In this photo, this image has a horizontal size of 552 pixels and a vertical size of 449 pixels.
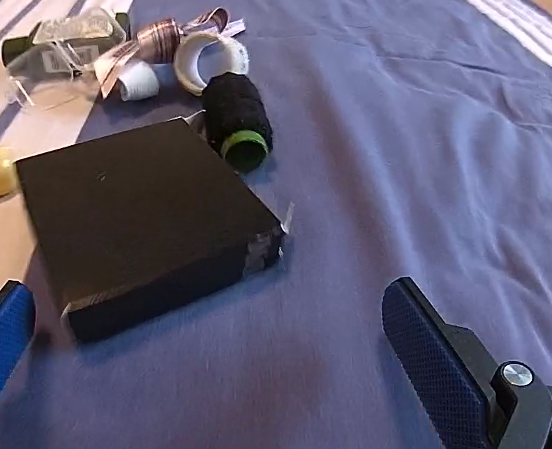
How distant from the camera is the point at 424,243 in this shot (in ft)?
0.545

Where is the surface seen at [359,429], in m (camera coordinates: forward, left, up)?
(0.117, -0.026, -0.061)

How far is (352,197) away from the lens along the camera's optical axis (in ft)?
0.577

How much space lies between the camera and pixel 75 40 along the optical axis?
211 millimetres

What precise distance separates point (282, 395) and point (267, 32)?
0.258 meters

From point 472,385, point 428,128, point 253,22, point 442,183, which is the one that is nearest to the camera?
point 472,385

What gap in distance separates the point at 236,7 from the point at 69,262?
0.290 meters

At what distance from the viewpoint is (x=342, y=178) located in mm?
183

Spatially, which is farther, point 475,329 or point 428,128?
point 428,128

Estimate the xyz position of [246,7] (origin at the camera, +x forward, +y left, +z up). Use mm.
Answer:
(332, 21, 183)

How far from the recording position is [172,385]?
11.6 cm

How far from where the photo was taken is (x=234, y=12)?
31.8 centimetres

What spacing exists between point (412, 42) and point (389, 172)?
0.713 ft

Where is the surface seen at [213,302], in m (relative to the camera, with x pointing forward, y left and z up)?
(0.135, 0.019, -0.025)

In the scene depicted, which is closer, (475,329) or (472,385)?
(472,385)

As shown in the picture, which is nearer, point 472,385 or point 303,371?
point 472,385

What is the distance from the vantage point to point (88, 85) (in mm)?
209

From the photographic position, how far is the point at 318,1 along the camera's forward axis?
14.84 inches

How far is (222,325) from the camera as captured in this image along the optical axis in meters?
0.131

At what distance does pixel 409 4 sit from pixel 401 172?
353mm

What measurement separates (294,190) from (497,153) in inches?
5.62

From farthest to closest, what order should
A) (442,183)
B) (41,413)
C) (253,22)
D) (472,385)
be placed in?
1. (253,22)
2. (442,183)
3. (41,413)
4. (472,385)

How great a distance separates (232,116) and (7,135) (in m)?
0.114
